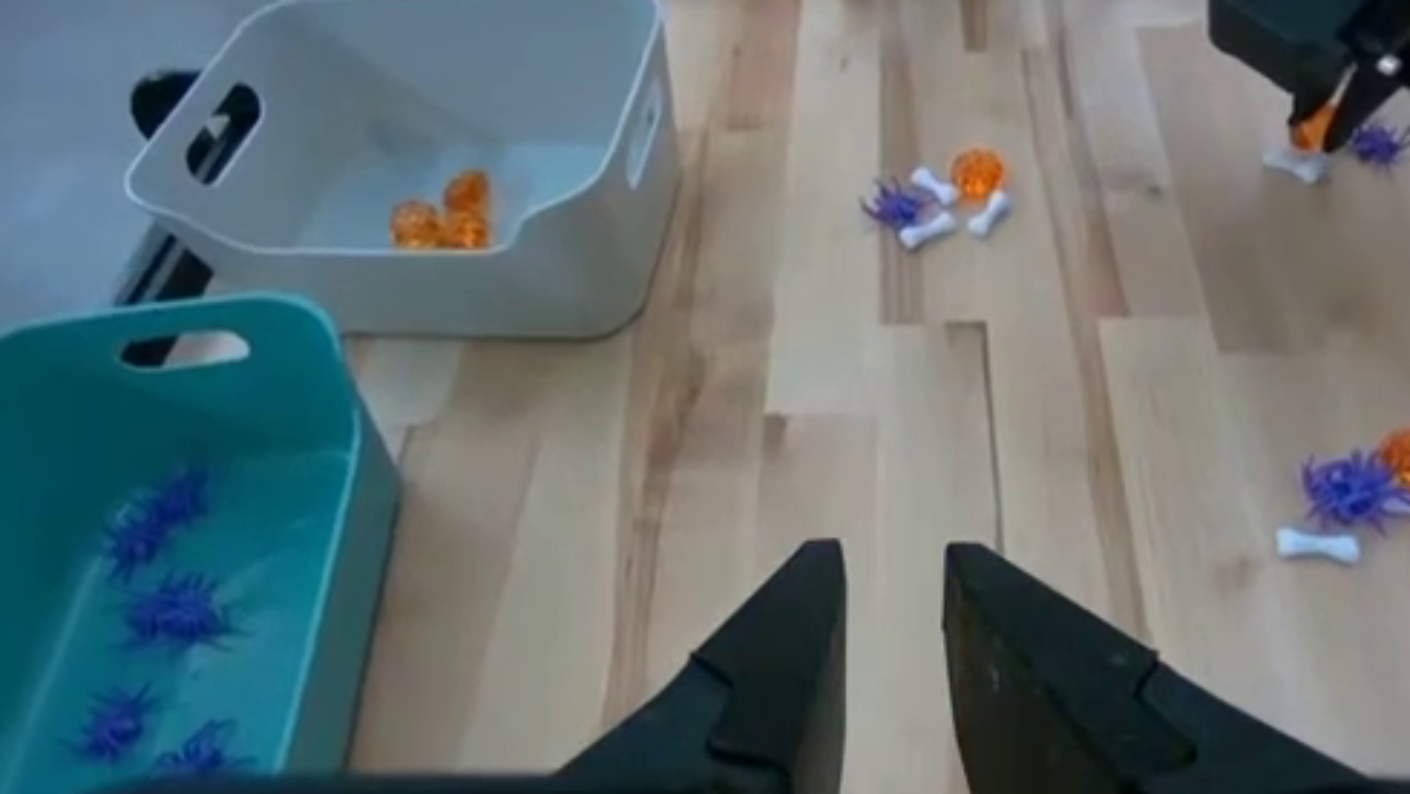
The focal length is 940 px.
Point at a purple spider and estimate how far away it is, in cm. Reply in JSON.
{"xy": [1351, 484], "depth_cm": 31.4}
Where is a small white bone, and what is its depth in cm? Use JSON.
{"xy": [1299, 545], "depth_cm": 30.6}
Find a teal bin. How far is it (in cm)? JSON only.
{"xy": [44, 441], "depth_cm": 33.1}
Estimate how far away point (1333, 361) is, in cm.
35.0
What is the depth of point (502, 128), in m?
0.46
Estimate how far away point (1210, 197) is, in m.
0.41
